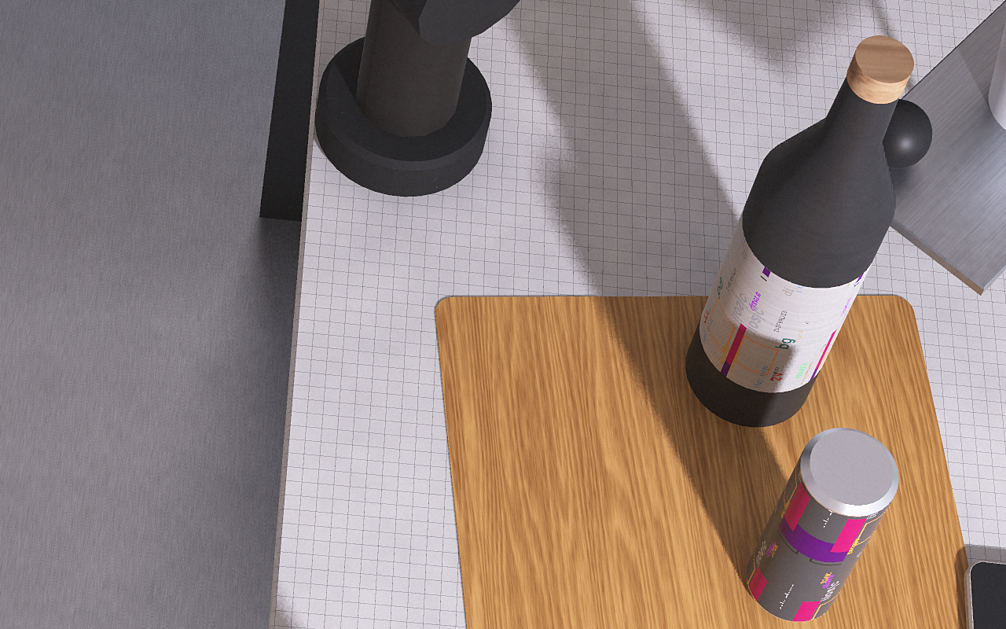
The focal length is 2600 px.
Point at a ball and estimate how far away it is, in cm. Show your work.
Position in the image: (907, 135)
Opposite edges: (896, 169), (919, 107)
Size in the image = sqrt((919 - 896)**2 + (169 - 107)**2) = 66 px
Physical size ~ 3.7 cm
Distance from the camera = focal length * physical size / size in the image = 2600 * 3.7 / 66 = 145.8 cm
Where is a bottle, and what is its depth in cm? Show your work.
Position in the image: (801, 250)
Opposite edges: (747, 201), (873, 257)
Size in the image = sqrt((873 - 747)**2 + (257 - 201)**2) = 138 px
Physical size ~ 7.4 cm
Distance from the camera = focal length * physical size / size in the image = 2600 * 7.4 / 138 = 139.4 cm
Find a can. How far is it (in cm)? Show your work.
Position in the image: (821, 524)
Opposite edges: (777, 503), (865, 547)
Size in the image = sqrt((865 - 777)**2 + (547 - 503)**2) = 98 px
Physical size ~ 5.1 cm
Distance from the camera = focal length * physical size / size in the image = 2600 * 5.1 / 98 = 135.3 cm
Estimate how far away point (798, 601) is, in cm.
143.6
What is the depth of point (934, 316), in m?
1.590
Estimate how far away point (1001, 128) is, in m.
1.525
